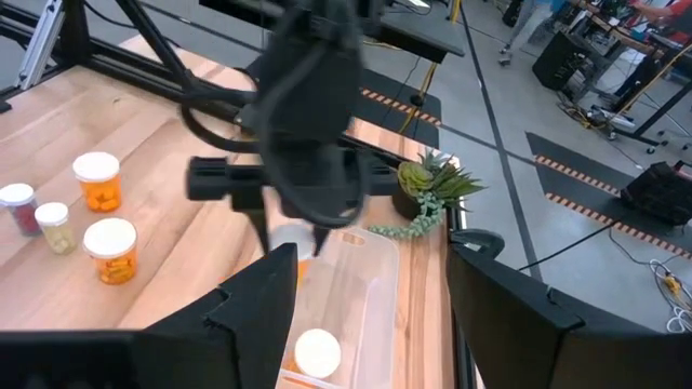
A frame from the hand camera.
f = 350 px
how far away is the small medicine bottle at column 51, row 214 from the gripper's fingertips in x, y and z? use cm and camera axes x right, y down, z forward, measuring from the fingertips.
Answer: [-31.0, 0.0, 24.7]
